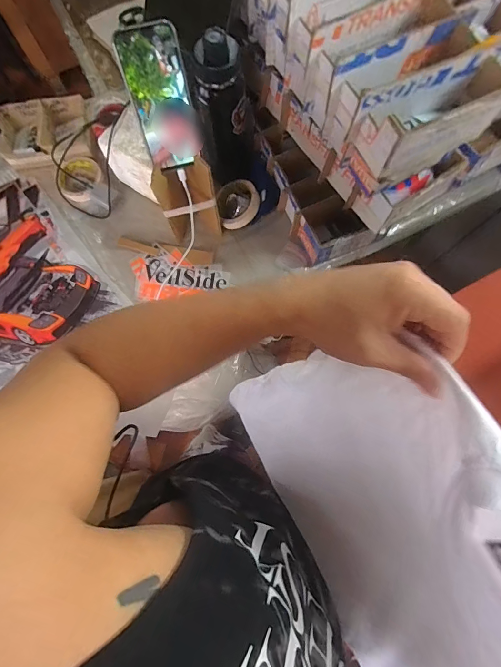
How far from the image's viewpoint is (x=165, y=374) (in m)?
0.280

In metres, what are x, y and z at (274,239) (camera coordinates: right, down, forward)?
(0.049, -0.195, 0.726)

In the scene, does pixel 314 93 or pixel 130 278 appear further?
pixel 130 278

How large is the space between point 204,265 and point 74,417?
501 mm

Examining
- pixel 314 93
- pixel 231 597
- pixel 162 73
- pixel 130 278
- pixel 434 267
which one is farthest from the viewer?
pixel 434 267

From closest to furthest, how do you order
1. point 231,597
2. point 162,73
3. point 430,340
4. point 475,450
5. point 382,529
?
point 231,597 → point 475,450 → point 430,340 → point 382,529 → point 162,73

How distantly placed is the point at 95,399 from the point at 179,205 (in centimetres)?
41.9

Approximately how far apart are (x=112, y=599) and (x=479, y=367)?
1.782ft

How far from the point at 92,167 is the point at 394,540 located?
34.26 inches

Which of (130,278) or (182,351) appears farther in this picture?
(130,278)

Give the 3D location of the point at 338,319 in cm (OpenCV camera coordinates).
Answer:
(6.1, -1.0, 24.3)

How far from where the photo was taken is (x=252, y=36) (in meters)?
0.609

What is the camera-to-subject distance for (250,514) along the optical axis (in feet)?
1.160

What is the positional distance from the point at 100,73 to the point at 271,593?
110.7 cm

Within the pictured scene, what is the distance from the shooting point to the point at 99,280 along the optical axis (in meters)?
0.702

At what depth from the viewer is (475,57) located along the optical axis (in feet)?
1.322

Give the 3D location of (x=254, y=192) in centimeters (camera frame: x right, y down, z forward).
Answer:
(0.8, -27.1, 67.5)

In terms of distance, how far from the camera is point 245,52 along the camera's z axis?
639 mm

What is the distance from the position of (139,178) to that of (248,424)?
51.9 centimetres

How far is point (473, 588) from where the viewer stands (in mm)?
267

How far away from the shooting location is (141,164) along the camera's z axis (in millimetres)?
641

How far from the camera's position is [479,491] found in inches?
8.56

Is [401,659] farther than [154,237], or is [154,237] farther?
[154,237]
